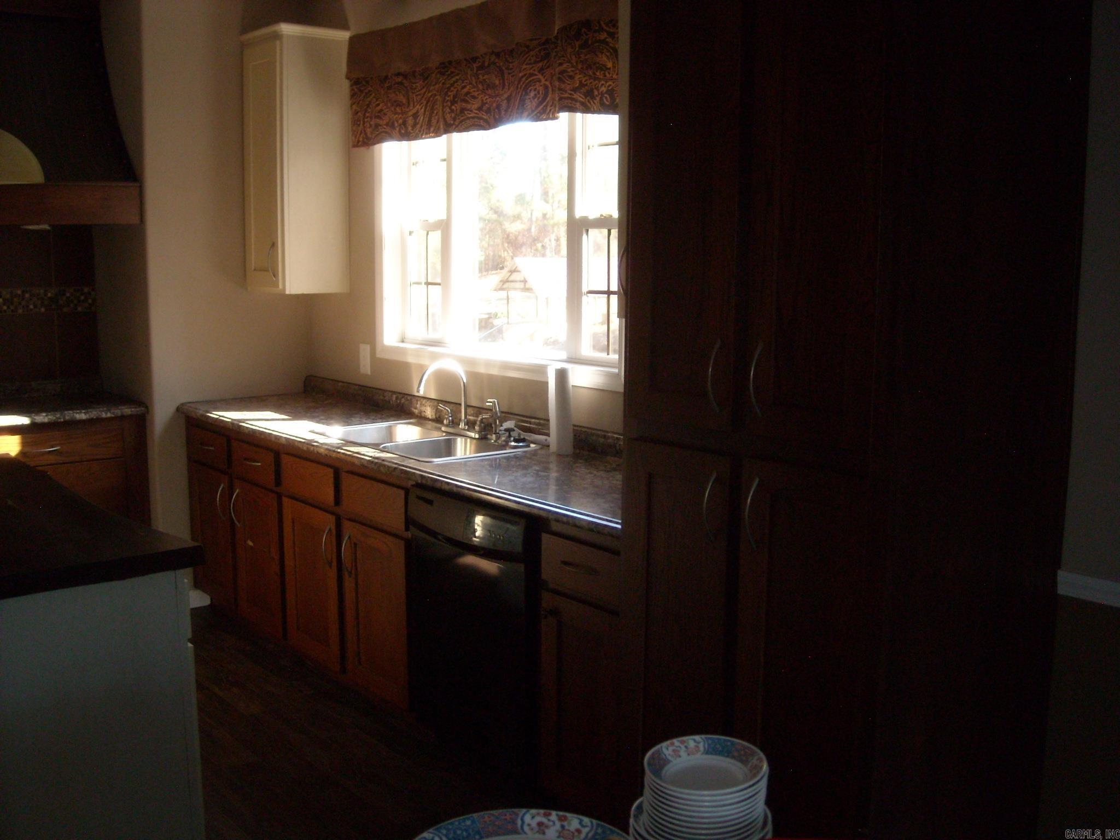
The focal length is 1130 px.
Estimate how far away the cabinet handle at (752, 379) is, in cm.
225.4
